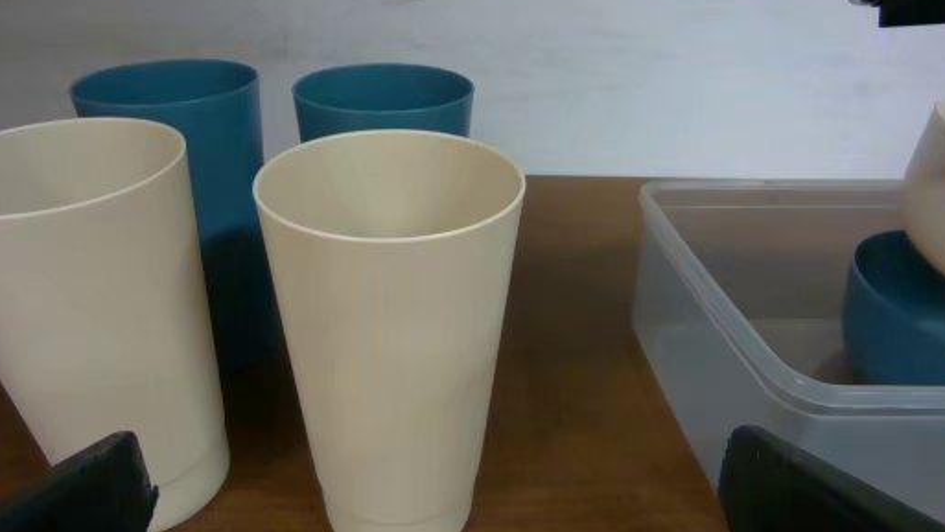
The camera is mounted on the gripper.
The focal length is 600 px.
1. Teleop check: in the wrist view, should I jog up or down to line up with the blue cup @ (352, 89), and how far? No need to be exact.
Approximately 7 mm up.
2. gripper has to go left to reach the blue bowl @ (925, 334)? (Y/N)
N
3. How long is a straight line from the fingertips to the container @ (748, 240)? No need to be exact.
approx 354 mm
4. how far is the blue cup @ (352, 89) in front of gripper along the direction its pointing
No need to be exact.
Roughly 261 mm ahead of the tips.
5. Advance the TCP 420 mm along its approach direction: would it remain short of the blue bowl @ (925, 334)? (Y/N)
N
6. quick check: the blue cup @ (352, 89) left or right of the tool tip
Left, as far as I can tell.
